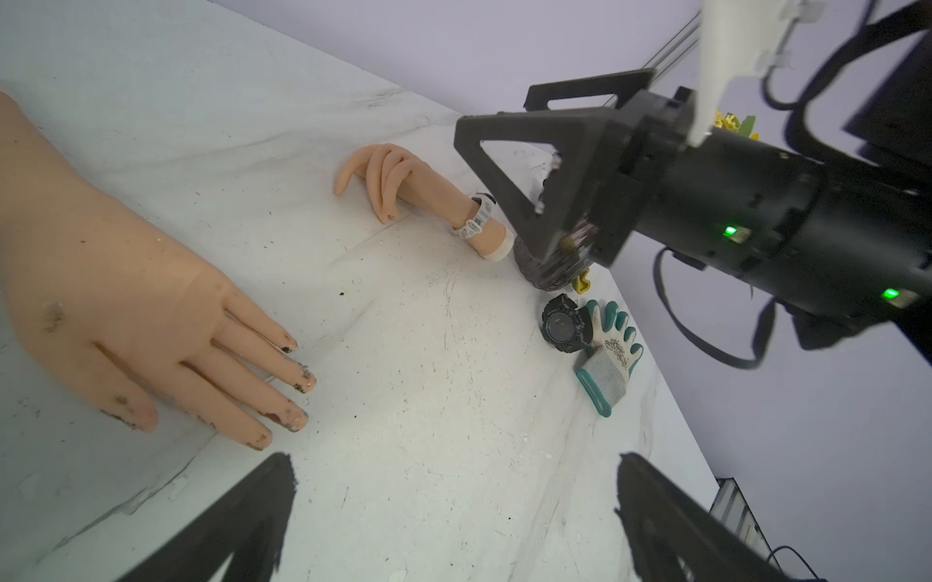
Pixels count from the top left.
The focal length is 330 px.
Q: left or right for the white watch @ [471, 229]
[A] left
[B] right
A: [B] right
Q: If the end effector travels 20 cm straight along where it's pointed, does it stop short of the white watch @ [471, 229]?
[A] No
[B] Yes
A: [B] Yes
